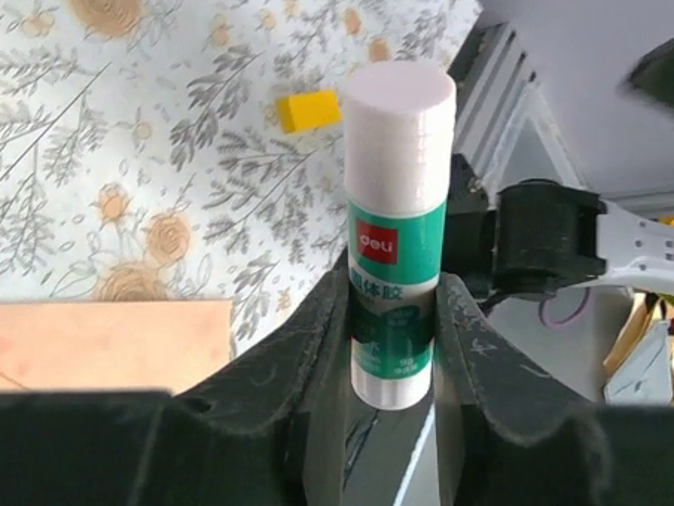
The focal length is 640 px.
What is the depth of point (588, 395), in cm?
79.9
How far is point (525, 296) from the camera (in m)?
0.494
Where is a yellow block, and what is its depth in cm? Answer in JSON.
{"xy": [307, 109], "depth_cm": 46.2}
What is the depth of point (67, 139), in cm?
33.7
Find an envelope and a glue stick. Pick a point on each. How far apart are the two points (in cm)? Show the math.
Envelope: pixel (140, 344), depth ≈ 35.1 cm
Glue stick: pixel (399, 91), depth ≈ 10.9 cm
Offset in the image plane ≈ 17.2 cm
Depth offset = 35.1 - 10.9 = 24.2 cm
Distance = √(offset in the image plane² + depth offset²) = √(17.2² + 24.2²) = 29.7 cm
